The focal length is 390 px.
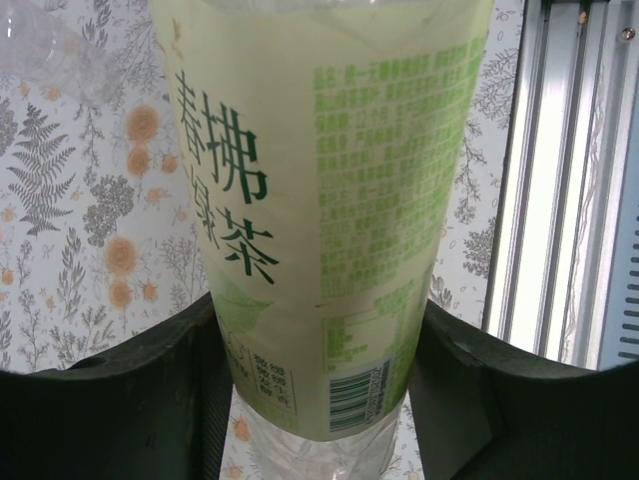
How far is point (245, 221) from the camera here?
0.06 meters

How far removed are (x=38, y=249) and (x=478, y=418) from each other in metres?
0.53

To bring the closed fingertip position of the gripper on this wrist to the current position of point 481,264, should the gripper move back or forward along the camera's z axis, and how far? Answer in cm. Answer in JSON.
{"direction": "forward", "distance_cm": 19.5}

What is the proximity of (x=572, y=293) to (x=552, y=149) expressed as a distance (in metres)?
0.12

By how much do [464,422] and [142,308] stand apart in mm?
413

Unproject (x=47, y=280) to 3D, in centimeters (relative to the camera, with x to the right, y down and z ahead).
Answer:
(-31.6, 4.7, 45.5)

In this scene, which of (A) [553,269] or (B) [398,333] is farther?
(A) [553,269]

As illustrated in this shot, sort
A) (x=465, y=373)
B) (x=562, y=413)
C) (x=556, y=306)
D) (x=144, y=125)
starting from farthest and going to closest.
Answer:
(x=144, y=125)
(x=556, y=306)
(x=465, y=373)
(x=562, y=413)

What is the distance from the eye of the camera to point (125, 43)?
43.4 centimetres

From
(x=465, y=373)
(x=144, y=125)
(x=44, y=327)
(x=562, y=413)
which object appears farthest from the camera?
(x=44, y=327)

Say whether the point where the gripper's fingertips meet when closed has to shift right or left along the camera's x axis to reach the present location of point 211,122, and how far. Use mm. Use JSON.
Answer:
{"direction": "left", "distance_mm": 16}

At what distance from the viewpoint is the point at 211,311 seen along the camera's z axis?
0.368 ft

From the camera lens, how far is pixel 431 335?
0.10 metres

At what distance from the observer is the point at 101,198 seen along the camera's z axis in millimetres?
439

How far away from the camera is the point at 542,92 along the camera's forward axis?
0.34 meters

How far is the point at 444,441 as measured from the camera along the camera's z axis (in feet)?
0.29

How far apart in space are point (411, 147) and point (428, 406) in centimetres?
7.5

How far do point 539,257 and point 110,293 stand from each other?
436 millimetres

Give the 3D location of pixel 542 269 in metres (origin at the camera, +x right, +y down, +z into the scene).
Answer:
(0.195, 0.025, 0.333)

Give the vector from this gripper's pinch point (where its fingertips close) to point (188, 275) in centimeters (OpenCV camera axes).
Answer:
(-13.6, 1.8, 26.3)

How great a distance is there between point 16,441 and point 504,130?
1.237 ft

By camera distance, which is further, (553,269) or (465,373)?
(553,269)

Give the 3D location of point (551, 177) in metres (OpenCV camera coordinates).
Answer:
(0.202, -0.054, 0.332)

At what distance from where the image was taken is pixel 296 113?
5.1 centimetres

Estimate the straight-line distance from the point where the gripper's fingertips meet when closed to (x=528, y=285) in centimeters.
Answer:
26.2

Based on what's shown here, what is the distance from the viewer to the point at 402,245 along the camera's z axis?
0.07 meters

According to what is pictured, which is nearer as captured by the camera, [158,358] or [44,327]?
[158,358]
